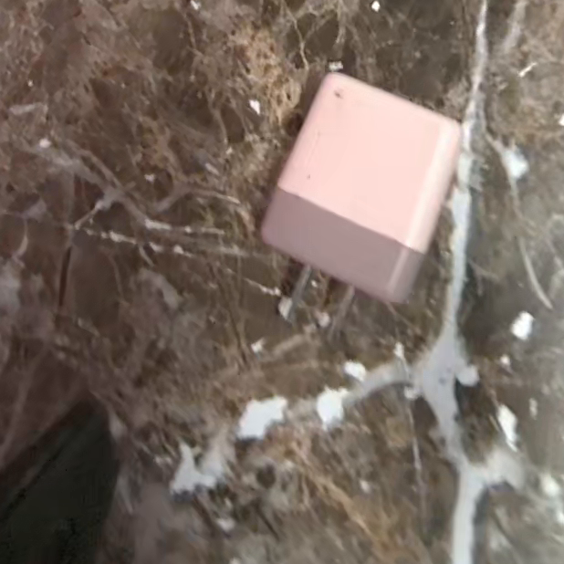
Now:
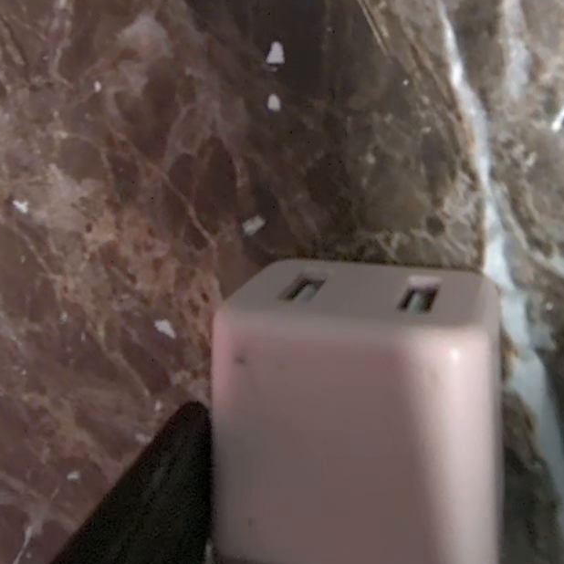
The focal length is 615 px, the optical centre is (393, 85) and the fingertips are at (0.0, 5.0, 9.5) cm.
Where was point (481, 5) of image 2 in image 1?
[505, 0]
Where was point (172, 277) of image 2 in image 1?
[273, 78]
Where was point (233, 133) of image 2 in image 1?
[345, 13]
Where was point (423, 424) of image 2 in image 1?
[423, 156]
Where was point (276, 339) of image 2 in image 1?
[359, 91]
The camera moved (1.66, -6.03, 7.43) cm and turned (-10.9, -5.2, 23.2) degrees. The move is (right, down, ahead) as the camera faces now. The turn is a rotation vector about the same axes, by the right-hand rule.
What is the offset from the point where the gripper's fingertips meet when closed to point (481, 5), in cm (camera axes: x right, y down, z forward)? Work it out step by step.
Match in image 1: (505, 0)
Lens distortion: small
Without the rotation = (505, 0) rotated by (10.9, 5.2, -23.2) degrees = (499, -176)
Parallax in y = -176 − 5 = -181 px
Pixels from centre = -176 − 85 = -261 px
Depth = (focal length × move down − pixels from centre × move ahead) / parallax = (615 × (-6.03) − (-261) × 7.43) / (-181) = (-3708.45 − (-1939.23)) / (-181) = -1769.22 / (-181) = 9.8 cm
Right of the camera = (x − centre x) × depth / focal length = (481 − 393) × 9.8 / 615 = 1.4 cm
Down from the camera = (y − centre y) × depth / focal length = (5 − 85) × 9.8 / 615 = -1.3 cm
From the fingertips = (right, down, depth) − fingertips = (1.4, -1.3, 9.8) − (0.0, 5.0, 9.5) = (1.4, -6.3, 0.3) cm
Between the fingers? no
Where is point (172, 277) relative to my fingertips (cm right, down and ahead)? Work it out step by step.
Match in image 1: (273, 78)
Lens distortion: small
Without the rotation = (273, 78) rotated by (10.9, 5.2, -23.2) degrees = (311, 1)
Parallax in y = 1 − 277 = -276 px
Pixels from centre = 1 − 85 = -84 px
Depth = (focal length × move down − pixels from centre × move ahead) / parallax = (615 × (-6.03) − (-84) × 7.43) / (-276) = (-3708.45 − (-624.12)) / (-276) = -3084.33 / (-276) = 11.2 cm
Right of the camera ≈ -4.0 cm
Down from the camera ≈ 3.3 cm
From the fingertips = (right, down, depth) − fingertips = (-4.0, 3.3, 11.2) − (0.0, 5.0, 9.5) = (-4.0, -1.7, 1.7) cm
Between the fingers? no
